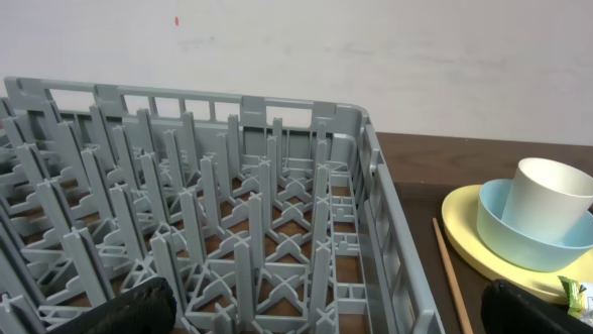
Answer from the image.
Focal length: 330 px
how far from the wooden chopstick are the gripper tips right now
229 millimetres
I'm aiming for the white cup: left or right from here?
Right
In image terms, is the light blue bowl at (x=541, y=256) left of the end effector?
No
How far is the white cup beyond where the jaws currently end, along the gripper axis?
199 millimetres
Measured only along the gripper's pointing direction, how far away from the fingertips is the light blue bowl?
183 millimetres
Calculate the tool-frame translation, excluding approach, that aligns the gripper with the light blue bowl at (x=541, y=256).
212 millimetres to the right, then 134 millimetres down
